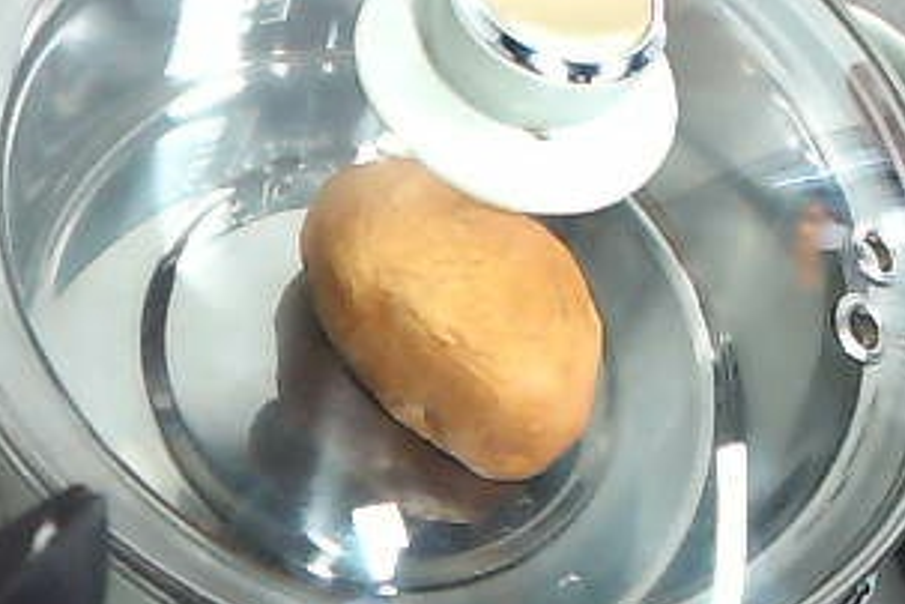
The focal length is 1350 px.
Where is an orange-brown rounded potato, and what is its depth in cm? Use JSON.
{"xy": [449, 300], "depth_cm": 33.4}
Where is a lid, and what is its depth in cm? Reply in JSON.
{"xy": [135, 97], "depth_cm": 35.8}
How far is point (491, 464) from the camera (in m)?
0.350
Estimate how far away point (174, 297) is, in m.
0.377
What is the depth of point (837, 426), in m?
0.323
